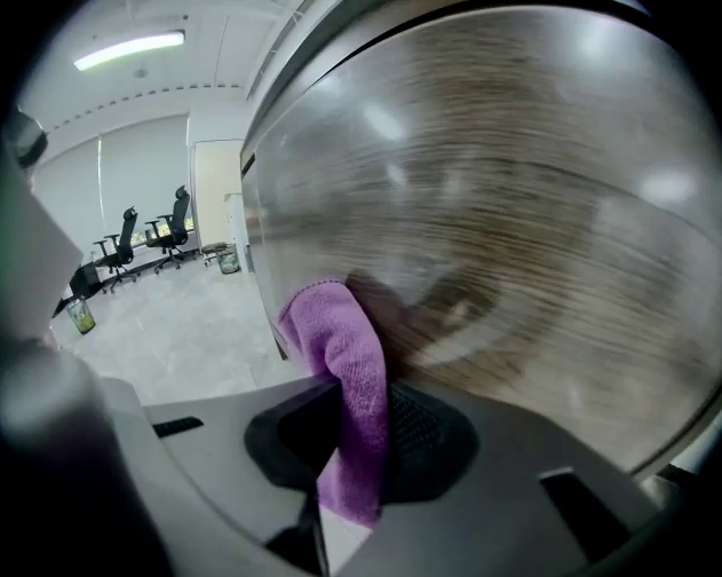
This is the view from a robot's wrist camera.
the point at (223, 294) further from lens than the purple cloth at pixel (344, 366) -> Yes.
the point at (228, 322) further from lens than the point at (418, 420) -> Yes.
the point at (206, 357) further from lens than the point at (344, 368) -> Yes.
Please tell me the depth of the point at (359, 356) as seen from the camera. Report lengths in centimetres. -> 9.4 cm.
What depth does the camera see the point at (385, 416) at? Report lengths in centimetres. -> 8.4 cm.
